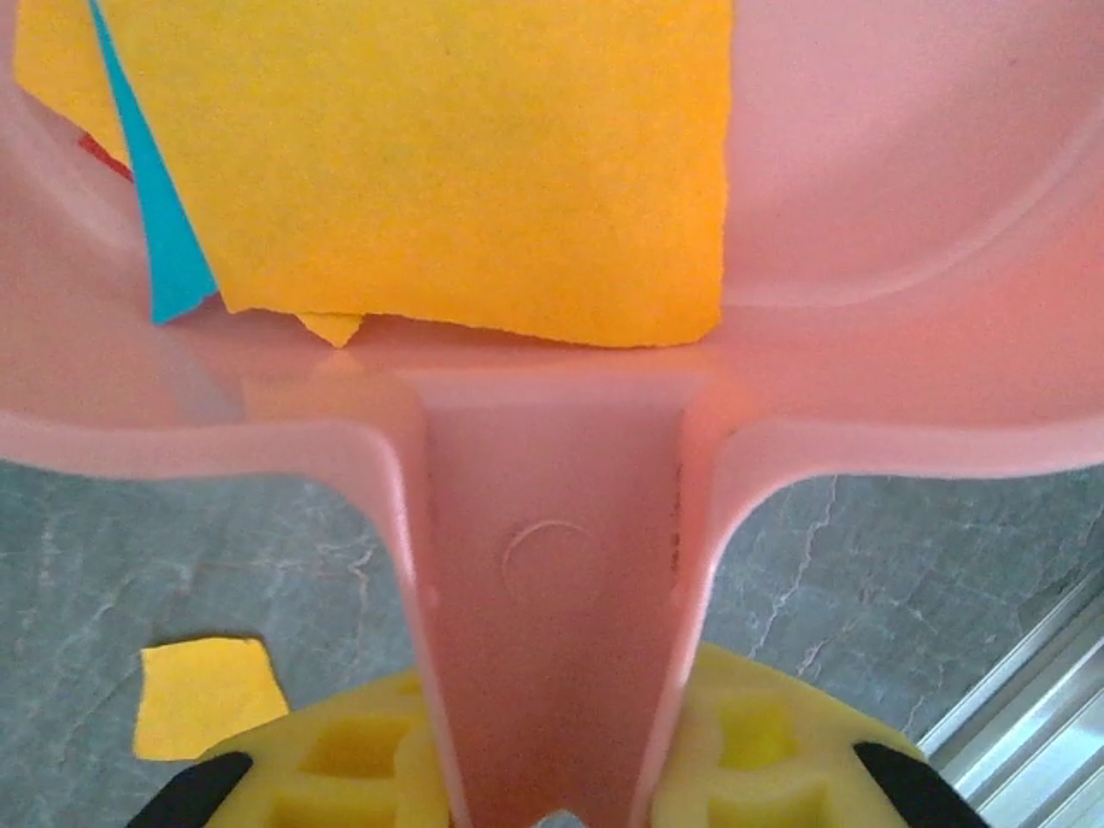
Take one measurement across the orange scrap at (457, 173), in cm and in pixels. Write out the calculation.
Physical span ≈ 5.5 cm
Opposite edges: (171, 173), (723, 173)
Span in the image = 723 - 171 = 552 px
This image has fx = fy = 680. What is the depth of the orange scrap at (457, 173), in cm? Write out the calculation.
Distance = focal length · physical span / span in the image = 680 · 5.5 / 552 = 6.8 cm
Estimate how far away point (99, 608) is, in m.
0.27
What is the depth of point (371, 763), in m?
0.07
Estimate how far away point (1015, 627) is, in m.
0.30
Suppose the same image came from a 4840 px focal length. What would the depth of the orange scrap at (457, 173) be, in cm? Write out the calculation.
Distance = focal length · physical span / span in the image = 4840 · 5.5 / 552 = 48.2 cm
